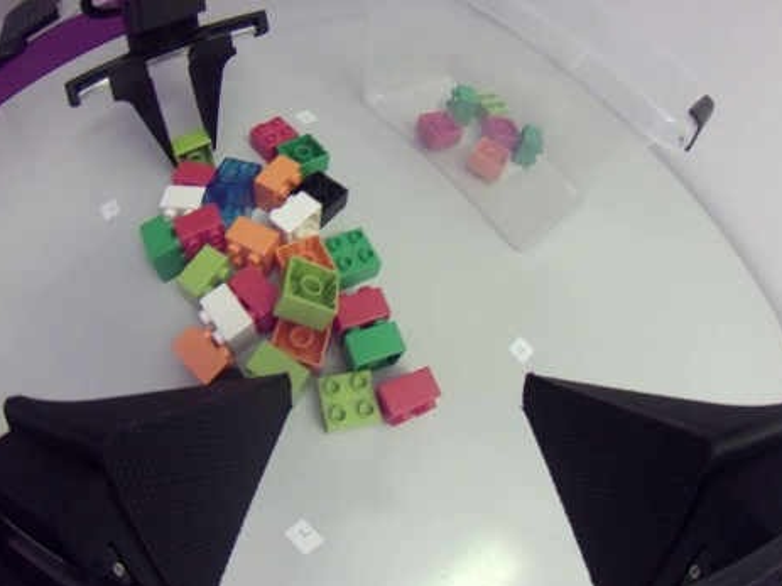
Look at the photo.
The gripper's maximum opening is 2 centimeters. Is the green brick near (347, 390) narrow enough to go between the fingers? No
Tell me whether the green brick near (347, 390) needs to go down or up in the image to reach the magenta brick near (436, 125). Up
